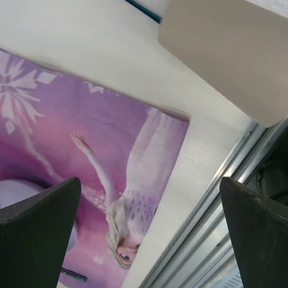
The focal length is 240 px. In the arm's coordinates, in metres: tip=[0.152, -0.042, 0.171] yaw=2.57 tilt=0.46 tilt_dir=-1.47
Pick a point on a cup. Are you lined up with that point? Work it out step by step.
Cup: at (251, 54)
Spot straight below the gripper: (190, 100)
Error right in the image ≈ 0.053 m
Error up in the image ≈ 0.065 m
Image right, in the arm's axes = (cos(yaw), sin(yaw)) = (cos(2.57), sin(2.57)) = (-0.841, 0.541)
Image up, in the arm's axes = (-sin(yaw), cos(yaw)) = (-0.541, -0.841)
Move = error right × image right + error up × image up = 0.053 × (-0.841, 0.541) + 0.065 × (-0.541, -0.841) = (-0.080, -0.026) m
New position = tip + move = (0.152, -0.042) + (-0.080, -0.026) = (0.072, -0.068) m
Distance to move = √((-0.080)² + (-0.026)²) = 0.084 m
Lined up (within 0.02 m)? 0.084 ≥ 0.02, so no
